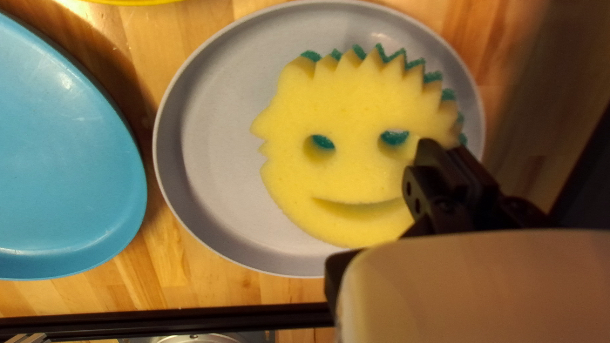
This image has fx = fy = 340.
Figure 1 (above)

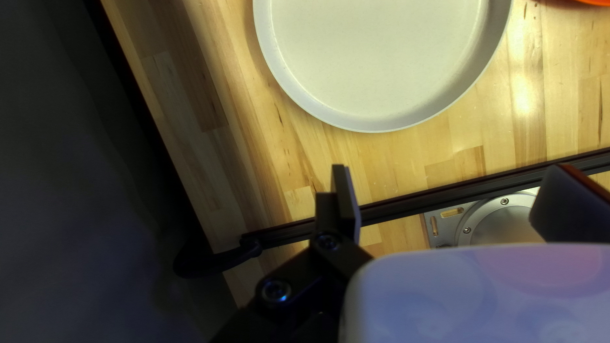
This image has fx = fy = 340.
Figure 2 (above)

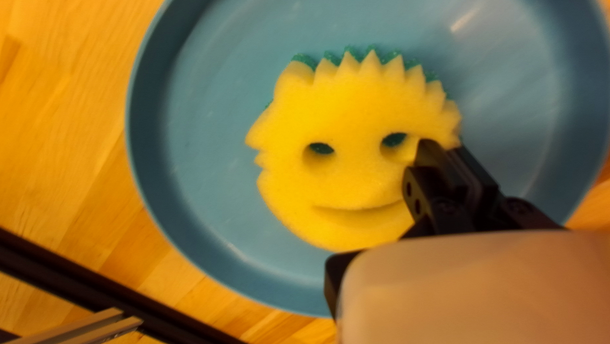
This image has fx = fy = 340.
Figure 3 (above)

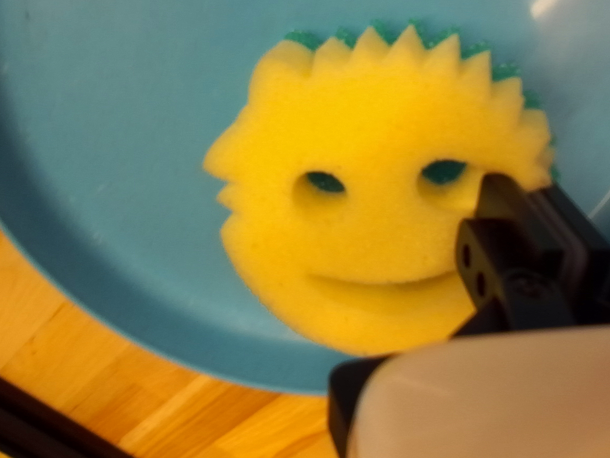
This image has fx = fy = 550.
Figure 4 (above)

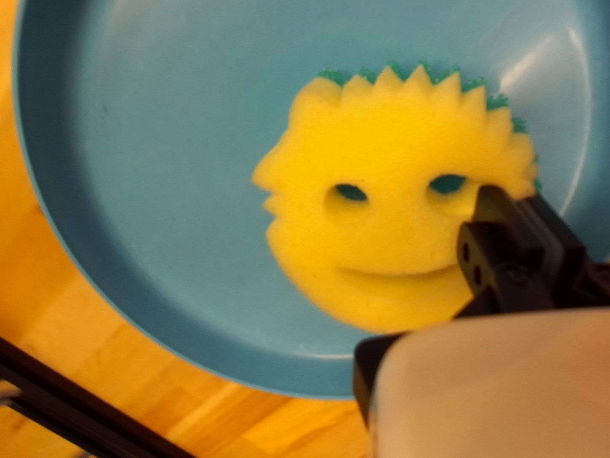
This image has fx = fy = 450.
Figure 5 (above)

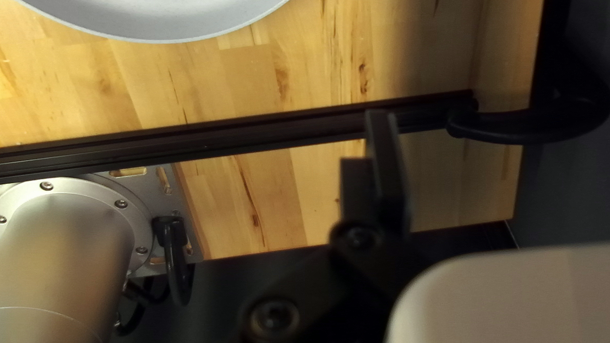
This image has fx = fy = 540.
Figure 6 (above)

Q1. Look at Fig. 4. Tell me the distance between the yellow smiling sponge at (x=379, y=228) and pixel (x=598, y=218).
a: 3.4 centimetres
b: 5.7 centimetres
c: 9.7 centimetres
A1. c

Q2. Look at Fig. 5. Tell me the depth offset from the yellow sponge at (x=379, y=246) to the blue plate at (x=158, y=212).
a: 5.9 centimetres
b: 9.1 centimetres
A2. a

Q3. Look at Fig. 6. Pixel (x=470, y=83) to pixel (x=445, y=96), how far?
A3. 2.1 centimetres.

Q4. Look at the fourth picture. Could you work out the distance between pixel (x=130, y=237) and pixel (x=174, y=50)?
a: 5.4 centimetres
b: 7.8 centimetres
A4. b

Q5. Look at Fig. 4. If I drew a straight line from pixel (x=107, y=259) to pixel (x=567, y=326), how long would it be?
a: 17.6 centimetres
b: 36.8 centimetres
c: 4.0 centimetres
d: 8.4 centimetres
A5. a

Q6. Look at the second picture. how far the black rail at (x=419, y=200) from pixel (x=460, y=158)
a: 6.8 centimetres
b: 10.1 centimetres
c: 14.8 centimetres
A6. a

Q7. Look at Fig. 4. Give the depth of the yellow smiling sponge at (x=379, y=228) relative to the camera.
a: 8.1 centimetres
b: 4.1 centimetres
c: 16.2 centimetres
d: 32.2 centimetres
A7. c

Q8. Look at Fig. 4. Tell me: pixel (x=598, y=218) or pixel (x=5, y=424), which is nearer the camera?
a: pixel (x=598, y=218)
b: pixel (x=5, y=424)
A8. a

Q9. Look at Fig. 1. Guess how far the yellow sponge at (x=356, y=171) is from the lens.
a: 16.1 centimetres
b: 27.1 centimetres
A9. a

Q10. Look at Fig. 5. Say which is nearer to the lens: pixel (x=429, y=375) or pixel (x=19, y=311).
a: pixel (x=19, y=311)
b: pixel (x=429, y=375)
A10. b

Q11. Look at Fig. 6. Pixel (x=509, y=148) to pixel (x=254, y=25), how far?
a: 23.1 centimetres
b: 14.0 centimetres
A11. a

